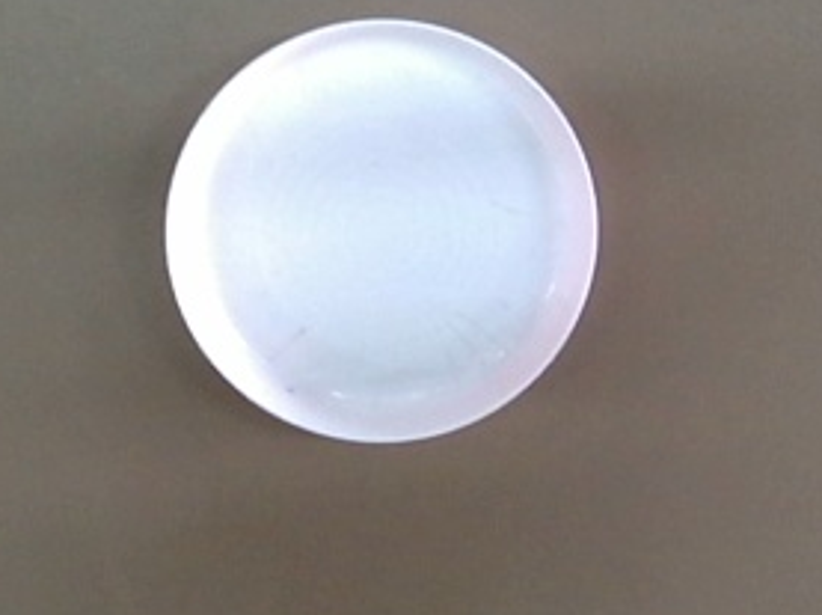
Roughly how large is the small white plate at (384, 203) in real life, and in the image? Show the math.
Real size ≈ 18.4 cm
Edge pixels: (167, 231), (594, 231)
Size in the image = 594 − 167 = 427 px
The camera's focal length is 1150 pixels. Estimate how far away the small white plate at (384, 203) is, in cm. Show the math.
Depth = focal length × real size ÷ size in the image = 1150 × 18.4 ÷ 427 = 49.6 cm
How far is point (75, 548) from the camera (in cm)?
55.0
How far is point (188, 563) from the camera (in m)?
0.56
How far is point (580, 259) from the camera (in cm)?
50.6
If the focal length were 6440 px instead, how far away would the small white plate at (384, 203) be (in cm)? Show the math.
Depth = focal length × real size ÷ size in the image = 6440 × 18.4 ÷ 427 = 277.5 cm
